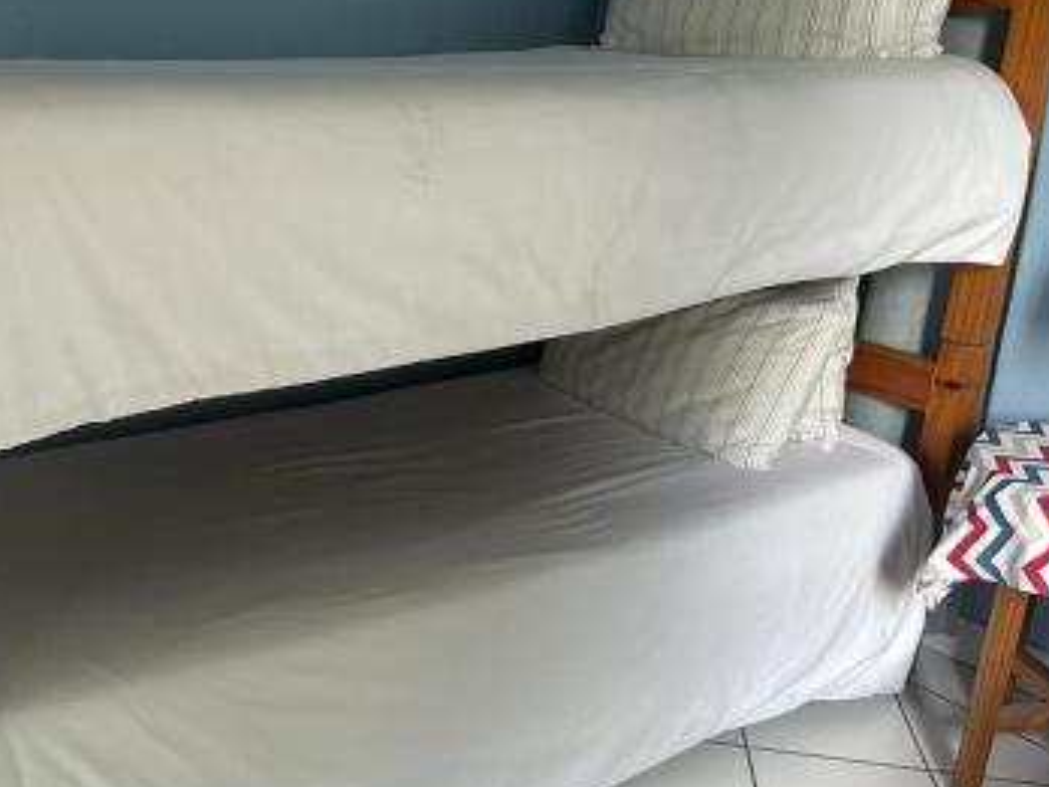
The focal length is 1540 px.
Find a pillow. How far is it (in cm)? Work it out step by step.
Position in the image: (721, 372)
Endpoints: (541, 375), (848, 357)
Size in pixels = √((848 - 541)² + (375 - 357)²) = 308 px
Actual size ≈ 52.5 cm
Depth = focal length · actual size / size in pixels = 1540 · 52.5 / 308 = 262.5 cm
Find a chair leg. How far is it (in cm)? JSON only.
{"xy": [990, 692], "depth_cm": 253.8}
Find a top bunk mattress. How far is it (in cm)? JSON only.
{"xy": [375, 212], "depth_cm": 182.5}
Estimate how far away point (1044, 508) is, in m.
2.32
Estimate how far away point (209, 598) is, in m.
2.18
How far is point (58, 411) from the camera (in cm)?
172.8
